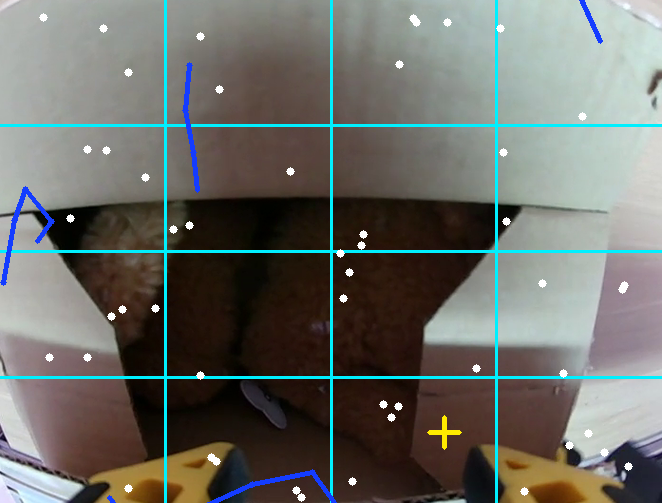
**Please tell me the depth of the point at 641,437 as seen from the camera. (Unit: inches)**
14

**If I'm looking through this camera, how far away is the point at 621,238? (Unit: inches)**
11

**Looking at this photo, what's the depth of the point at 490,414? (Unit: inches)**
4

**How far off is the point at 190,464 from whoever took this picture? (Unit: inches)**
3

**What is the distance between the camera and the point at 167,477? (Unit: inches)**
3

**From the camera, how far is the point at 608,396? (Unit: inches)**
13

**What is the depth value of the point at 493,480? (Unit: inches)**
3

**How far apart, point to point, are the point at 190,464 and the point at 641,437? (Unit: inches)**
22

